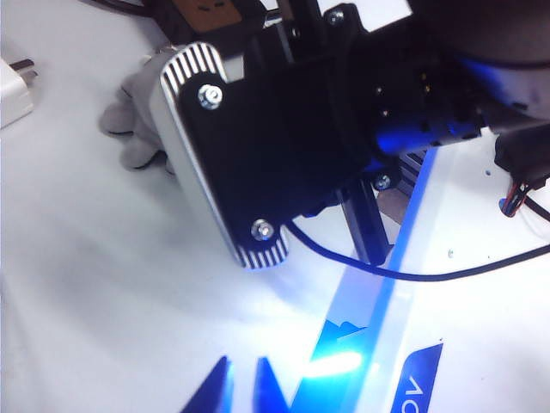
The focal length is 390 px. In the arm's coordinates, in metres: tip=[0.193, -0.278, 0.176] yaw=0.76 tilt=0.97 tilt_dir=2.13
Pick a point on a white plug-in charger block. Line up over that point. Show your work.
White plug-in charger block: pixel (15, 102)
Spot straight below the gripper: (189, 379)
Offset right in the image ≈ -0.120 m
Offset up in the image ≈ 0.145 m
Image right, in the arm's axes = (cos(yaw), sin(yaw)) = (cos(0.76), sin(0.76)) = (0.725, 0.689)
Image up, in the arm's axes = (-sin(yaw), cos(yaw)) = (-0.689, 0.725)
Move = offset right * image right + offset up * image up = -0.120 * (0.725, 0.689) + 0.145 * (-0.689, 0.725) = (-0.187, 0.022) m
Goal = tip + move = (0.193, -0.278) + (-0.187, 0.022) = (0.006, -0.256) m
Length of the move = sqrt((-0.187)^2 + 0.022^2) = 0.188 m
Already lined up (within 0.02 m)? 0.188 >= 0.02, so no
